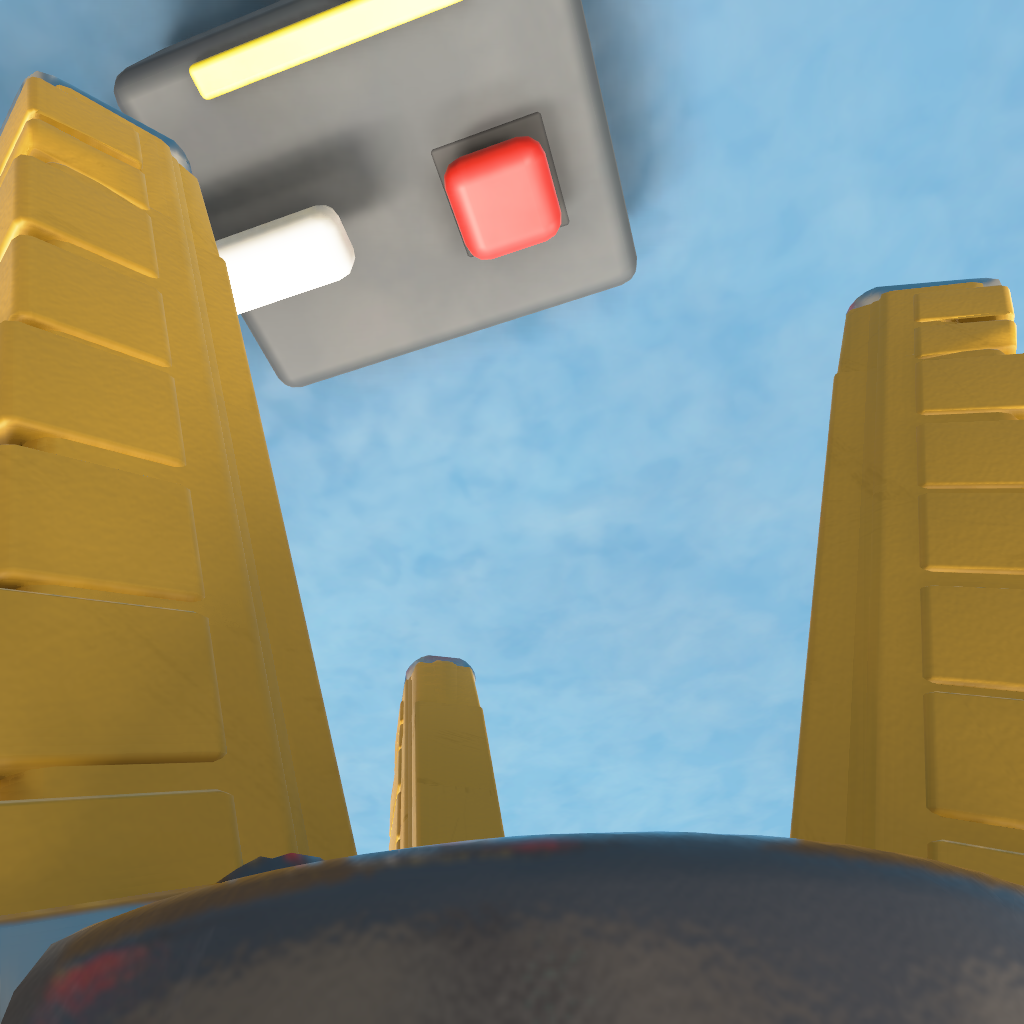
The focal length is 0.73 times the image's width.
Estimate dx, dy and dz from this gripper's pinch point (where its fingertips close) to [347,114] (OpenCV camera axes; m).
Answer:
(-0.050, -0.114, 0.109)

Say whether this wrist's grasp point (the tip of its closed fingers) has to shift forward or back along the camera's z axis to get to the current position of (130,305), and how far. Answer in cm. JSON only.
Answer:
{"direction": "back", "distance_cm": 6.3}

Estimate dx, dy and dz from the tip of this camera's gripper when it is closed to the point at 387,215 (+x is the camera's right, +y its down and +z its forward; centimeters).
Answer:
(-4.1, -8.9, 13.0)

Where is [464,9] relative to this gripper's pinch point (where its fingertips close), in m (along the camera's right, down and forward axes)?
(-0.012, -0.136, 0.093)

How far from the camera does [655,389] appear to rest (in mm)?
377

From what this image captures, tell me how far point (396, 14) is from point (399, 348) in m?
0.111

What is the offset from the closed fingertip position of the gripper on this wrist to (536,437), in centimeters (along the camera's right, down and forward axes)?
(1.5, -2.4, 25.7)

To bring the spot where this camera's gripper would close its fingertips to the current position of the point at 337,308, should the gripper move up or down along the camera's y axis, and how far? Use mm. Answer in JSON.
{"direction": "up", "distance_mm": 62}

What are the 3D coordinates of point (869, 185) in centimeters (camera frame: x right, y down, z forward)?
(15.0, -13.7, 32.0)

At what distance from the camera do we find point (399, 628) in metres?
0.478

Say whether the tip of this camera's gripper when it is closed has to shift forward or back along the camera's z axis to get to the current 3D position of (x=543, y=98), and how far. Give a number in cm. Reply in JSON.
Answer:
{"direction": "forward", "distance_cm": 10.9}

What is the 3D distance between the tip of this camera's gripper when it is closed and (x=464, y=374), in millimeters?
239

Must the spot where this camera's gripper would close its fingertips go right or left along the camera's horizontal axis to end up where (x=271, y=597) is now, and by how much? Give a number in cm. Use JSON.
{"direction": "left", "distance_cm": 1.8}

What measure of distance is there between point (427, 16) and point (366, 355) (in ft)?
0.382

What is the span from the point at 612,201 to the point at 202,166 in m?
0.139

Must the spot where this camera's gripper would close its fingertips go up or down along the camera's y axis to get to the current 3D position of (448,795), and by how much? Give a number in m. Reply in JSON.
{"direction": "down", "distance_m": 0.060}

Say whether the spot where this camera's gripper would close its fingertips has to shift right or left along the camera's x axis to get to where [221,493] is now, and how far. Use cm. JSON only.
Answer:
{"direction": "left", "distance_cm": 2.3}

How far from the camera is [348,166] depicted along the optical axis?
0.833ft

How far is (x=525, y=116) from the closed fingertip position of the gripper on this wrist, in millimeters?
160

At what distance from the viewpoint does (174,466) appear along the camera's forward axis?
0.064m
